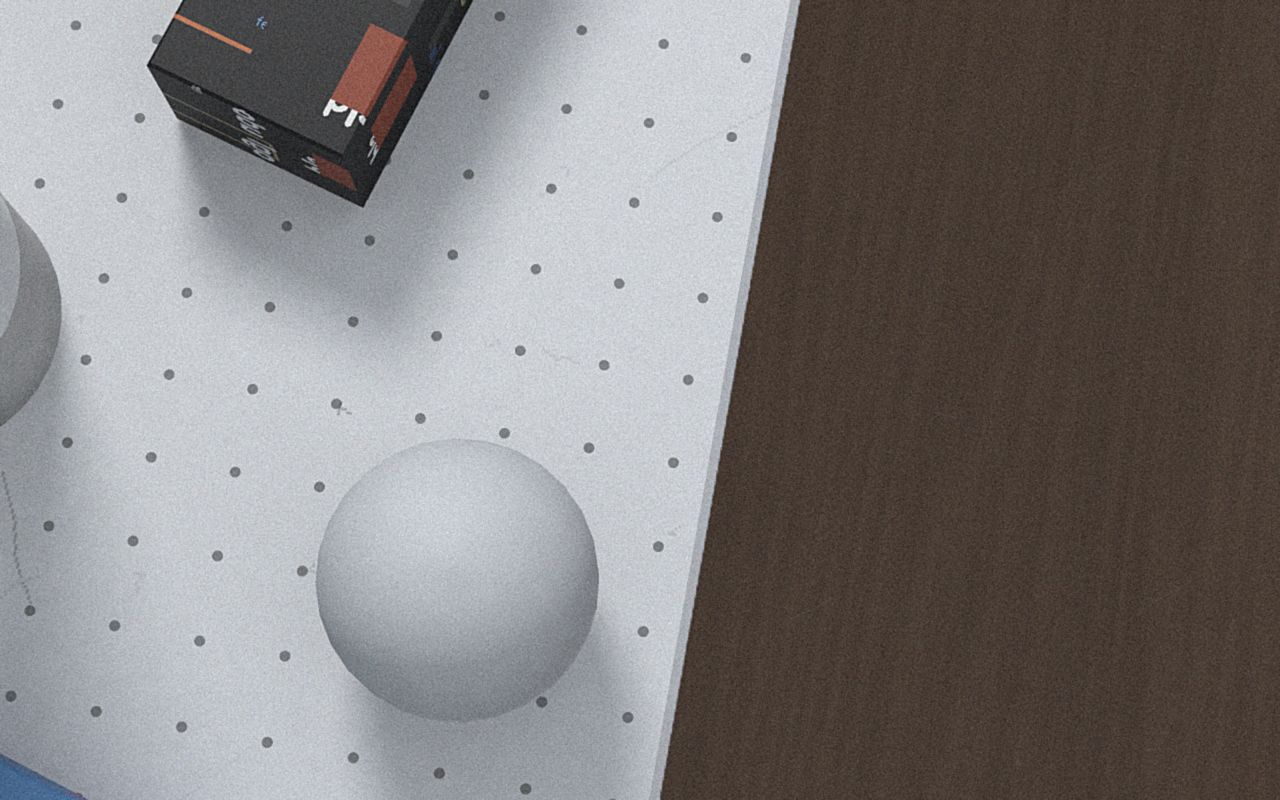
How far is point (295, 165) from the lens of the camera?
1.931 feet

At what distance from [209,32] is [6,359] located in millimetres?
79

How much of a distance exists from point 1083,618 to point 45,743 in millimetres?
969

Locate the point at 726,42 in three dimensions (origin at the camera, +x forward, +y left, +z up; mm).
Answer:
(605, -19, 79)

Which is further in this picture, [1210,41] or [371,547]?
[1210,41]

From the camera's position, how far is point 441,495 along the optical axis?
531 millimetres

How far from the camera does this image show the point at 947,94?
1.531m

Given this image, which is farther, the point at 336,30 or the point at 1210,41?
the point at 1210,41

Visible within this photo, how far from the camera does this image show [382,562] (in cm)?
52.9

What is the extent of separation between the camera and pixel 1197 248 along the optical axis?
4.964 feet

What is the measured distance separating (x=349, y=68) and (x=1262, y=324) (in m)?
1.022

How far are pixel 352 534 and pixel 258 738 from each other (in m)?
0.065

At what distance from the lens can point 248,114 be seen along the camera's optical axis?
1.848 feet

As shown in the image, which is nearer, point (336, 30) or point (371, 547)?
point (371, 547)

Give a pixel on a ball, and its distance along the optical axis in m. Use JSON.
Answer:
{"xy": [457, 580], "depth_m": 0.525}

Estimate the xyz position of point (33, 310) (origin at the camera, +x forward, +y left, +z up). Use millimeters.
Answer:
(568, 125, 18)

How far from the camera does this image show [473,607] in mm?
526

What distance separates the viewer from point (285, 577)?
58.2 centimetres
